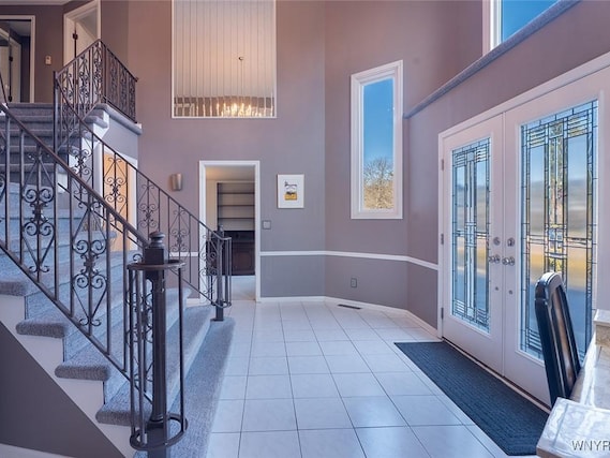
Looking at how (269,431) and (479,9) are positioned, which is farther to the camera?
(479,9)

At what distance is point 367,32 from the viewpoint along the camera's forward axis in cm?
497

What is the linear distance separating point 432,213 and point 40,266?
3.65 m

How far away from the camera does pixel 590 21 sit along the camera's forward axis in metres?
2.02

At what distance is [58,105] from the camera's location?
10.9ft

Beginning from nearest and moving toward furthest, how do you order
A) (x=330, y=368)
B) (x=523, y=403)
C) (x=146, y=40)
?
(x=523, y=403), (x=330, y=368), (x=146, y=40)

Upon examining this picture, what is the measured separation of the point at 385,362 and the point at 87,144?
3695 mm

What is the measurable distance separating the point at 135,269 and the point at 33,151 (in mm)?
2384

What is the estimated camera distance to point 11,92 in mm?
5701

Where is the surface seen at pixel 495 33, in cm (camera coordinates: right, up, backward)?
(190, 195, -351)

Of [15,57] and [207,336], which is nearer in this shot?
[207,336]

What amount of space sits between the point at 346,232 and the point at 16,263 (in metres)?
4.04

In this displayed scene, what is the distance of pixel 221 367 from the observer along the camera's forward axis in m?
2.79

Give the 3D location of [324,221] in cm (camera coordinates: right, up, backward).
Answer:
(29, 12, -535)

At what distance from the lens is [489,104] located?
295 cm

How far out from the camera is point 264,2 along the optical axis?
530 cm

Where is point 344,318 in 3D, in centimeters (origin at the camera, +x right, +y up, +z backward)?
(51, -116, -450)

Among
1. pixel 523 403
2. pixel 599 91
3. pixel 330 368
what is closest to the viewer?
pixel 599 91

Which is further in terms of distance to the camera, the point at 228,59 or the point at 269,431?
the point at 228,59

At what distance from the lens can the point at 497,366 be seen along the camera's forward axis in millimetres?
2880

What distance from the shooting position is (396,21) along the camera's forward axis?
4.73 meters

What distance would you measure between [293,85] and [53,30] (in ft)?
13.9

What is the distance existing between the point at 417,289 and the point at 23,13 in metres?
7.61
